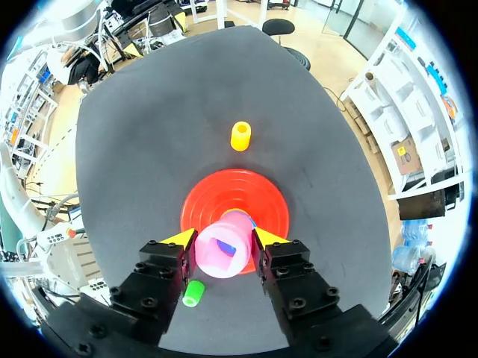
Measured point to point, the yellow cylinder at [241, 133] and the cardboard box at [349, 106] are 1532 millimetres apart.
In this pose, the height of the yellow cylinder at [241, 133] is 52 millimetres.
